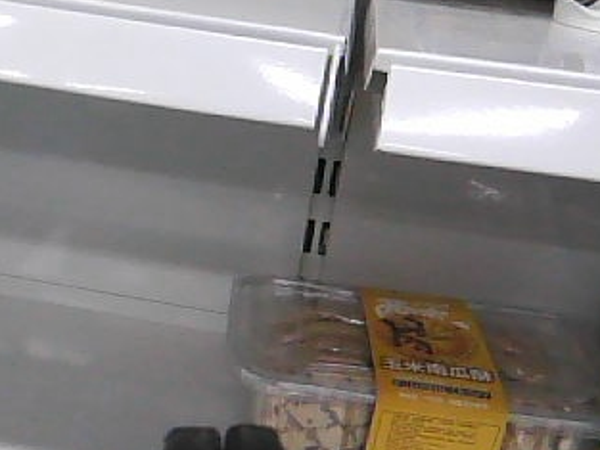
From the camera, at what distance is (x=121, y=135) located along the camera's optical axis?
725 mm

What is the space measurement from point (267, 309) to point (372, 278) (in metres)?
0.141

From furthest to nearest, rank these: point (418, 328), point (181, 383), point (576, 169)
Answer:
point (181, 383) → point (418, 328) → point (576, 169)

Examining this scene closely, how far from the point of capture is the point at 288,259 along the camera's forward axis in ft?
2.441

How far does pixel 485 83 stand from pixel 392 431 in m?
0.276

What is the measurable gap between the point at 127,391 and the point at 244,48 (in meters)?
0.390

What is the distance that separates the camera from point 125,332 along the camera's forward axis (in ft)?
2.453

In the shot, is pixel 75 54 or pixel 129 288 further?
pixel 129 288

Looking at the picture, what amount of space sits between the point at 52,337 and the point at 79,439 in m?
0.140

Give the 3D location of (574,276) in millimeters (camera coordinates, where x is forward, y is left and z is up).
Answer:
(726, -203, -39)

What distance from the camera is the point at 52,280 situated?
2.526ft

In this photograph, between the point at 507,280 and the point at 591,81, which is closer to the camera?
the point at 591,81

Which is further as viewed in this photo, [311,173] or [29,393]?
[311,173]

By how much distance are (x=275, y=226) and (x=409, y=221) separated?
0.336 ft

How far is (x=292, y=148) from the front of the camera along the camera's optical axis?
0.714 m

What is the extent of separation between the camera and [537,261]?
72.3 centimetres

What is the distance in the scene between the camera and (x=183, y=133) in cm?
71.9

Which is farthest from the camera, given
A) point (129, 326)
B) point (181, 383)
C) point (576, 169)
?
point (129, 326)

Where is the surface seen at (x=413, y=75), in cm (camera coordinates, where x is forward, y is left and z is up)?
(30.9, -3.6, 4.8)

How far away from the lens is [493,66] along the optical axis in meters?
0.318

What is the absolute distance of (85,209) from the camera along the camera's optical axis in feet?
2.455

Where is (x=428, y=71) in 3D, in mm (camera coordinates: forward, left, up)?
(309, -41, 49)

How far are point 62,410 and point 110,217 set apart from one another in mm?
180
